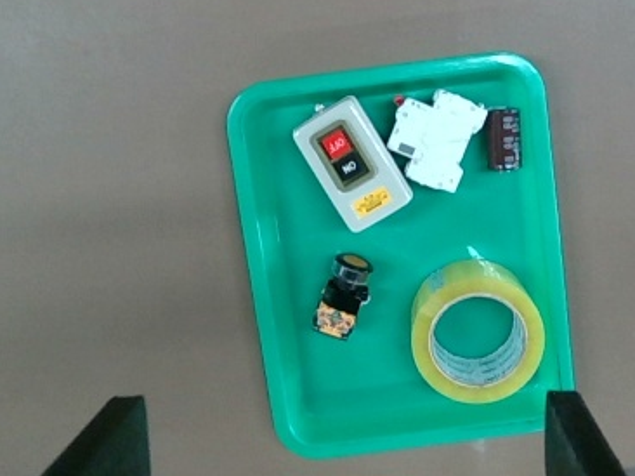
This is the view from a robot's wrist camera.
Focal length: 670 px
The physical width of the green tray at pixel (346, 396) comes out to 262 mm.
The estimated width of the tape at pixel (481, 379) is 108 mm.
